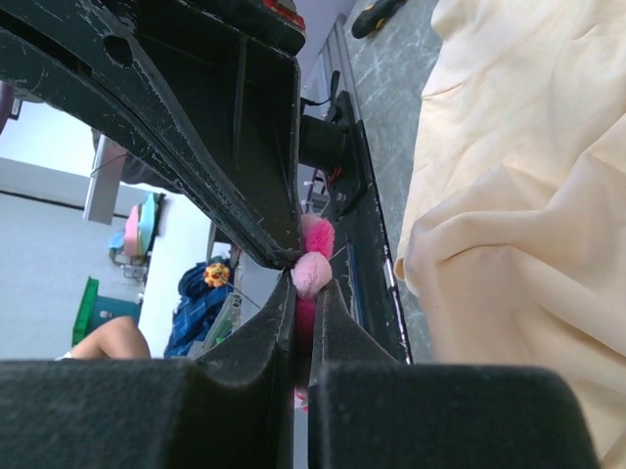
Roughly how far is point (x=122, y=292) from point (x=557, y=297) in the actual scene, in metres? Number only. 3.159
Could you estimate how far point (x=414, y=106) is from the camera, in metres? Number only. 0.435
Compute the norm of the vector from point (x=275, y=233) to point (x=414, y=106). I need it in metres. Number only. 0.347
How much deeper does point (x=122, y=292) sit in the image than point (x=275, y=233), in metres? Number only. 2.844
